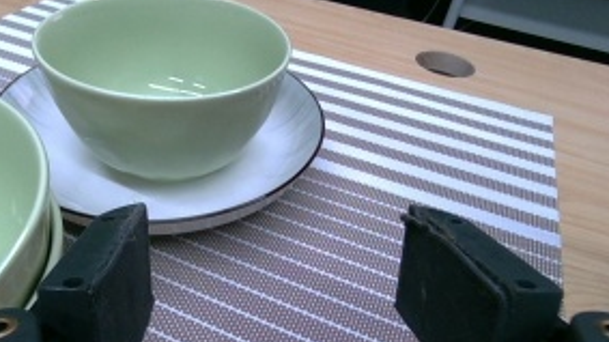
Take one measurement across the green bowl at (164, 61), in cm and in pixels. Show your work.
Physical span ≈ 9.6 cm
Opposite edges: (50, 84), (278, 84)
Apparent span = 278 - 50 = 228 px
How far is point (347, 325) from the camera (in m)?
0.200
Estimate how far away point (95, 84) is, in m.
0.260
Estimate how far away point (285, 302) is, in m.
0.207
